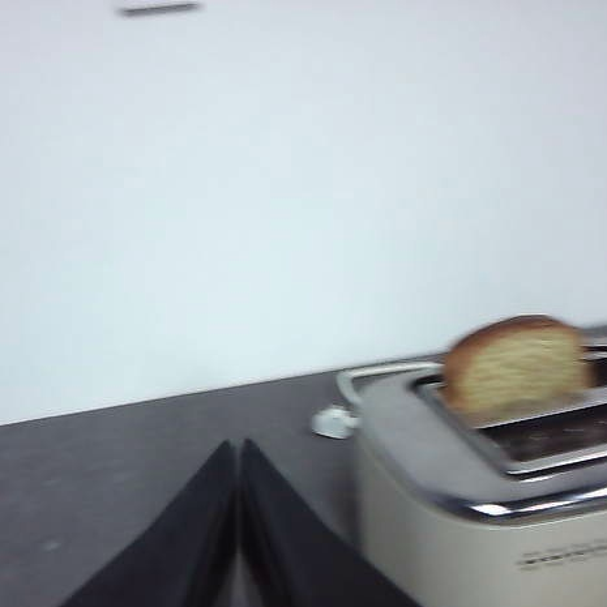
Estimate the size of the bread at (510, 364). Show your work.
Physical size: about 9.5 cm
Opposite edges: (445, 382), (581, 346)
Size in pixels = sqrt((581 - 445)^2 + (382 - 346)^2) = 141 px
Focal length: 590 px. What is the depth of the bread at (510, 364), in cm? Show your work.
Depth = focal length * physical size / size in pixels = 590 * 9.5 / 141 = 39.8 cm
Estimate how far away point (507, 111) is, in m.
0.77
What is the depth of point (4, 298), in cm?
72.7
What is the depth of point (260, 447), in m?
0.69
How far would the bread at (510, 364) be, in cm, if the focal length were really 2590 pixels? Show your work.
Depth = focal length * physical size / size in pixels = 2590 * 9.5 / 141 = 174.5 cm
